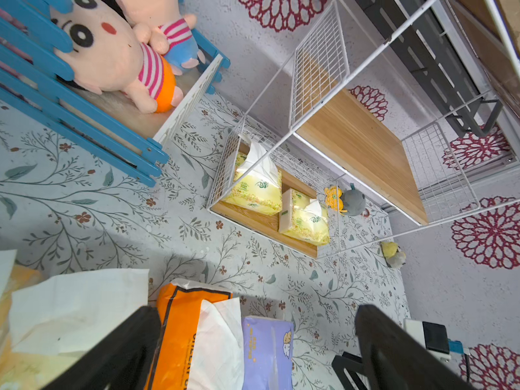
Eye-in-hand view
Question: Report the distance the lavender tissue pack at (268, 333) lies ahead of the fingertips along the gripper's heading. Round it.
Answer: 14 cm from the fingertips.

